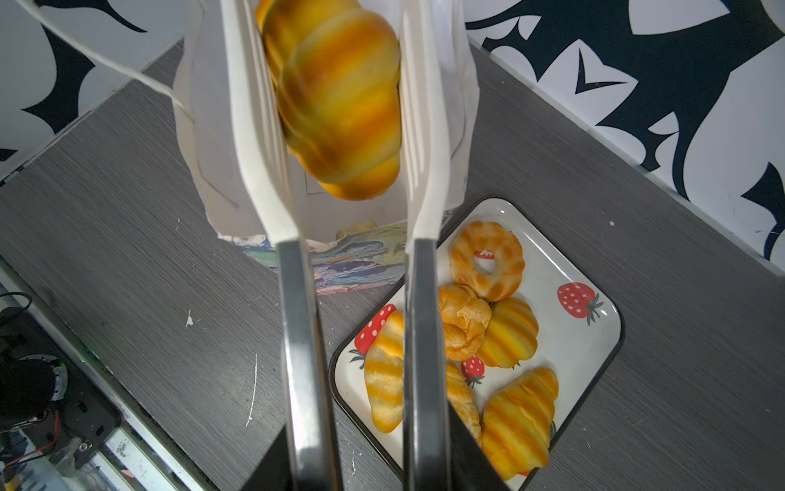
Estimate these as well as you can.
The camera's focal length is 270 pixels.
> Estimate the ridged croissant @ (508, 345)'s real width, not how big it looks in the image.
I'd put it at 63 mm.
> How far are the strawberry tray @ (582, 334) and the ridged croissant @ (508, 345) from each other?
About 130 mm, straight-line.
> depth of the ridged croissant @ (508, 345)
Close to 343 mm.
